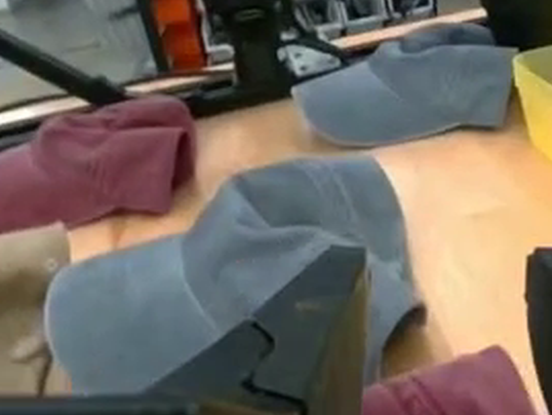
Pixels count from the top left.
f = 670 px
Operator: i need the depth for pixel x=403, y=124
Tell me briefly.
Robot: The depth of pixel x=403, y=124 is 548 mm.
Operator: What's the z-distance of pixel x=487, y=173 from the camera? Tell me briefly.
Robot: In this image, the depth of pixel x=487, y=173 is roughly 467 mm.
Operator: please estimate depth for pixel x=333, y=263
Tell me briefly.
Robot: Measured from the camera, pixel x=333, y=263 is 95 mm away.
